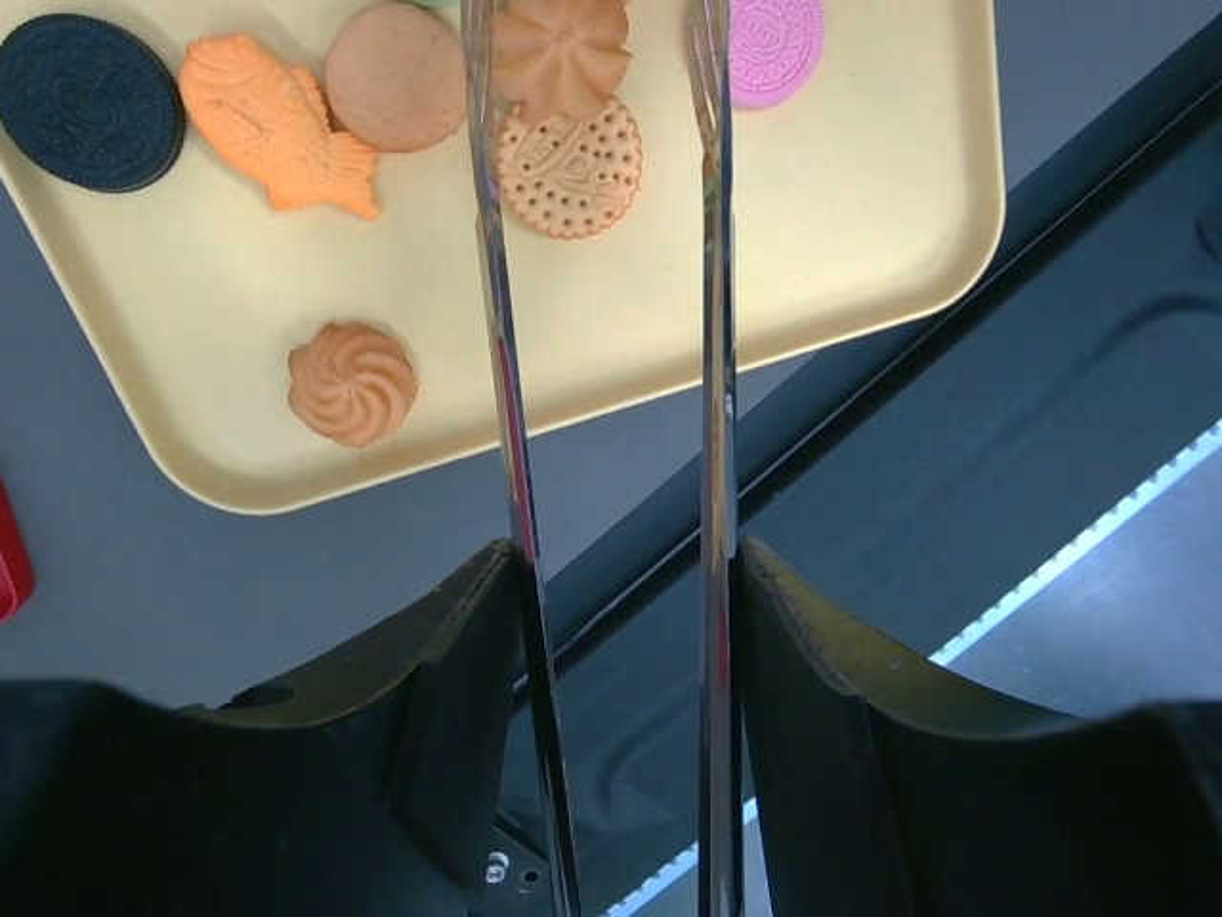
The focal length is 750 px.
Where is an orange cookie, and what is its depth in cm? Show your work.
Pixel: (569, 172)
Endpoints: (501, 179), (642, 162)
Size in pixels = sqrt((642 - 501)**2 + (179 - 162)**2) = 142 px
Actual size ~ 4.6 cm
Depth = focal length * actual size / size in pixels = 750 * 4.6 / 142 = 24.3 cm
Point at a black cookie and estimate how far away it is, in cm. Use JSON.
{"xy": [90, 106], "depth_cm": 20.8}
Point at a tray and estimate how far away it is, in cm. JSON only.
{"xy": [871, 186], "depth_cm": 26.7}
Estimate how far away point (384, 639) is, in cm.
9.4
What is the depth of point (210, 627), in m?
0.282
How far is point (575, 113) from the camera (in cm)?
23.0
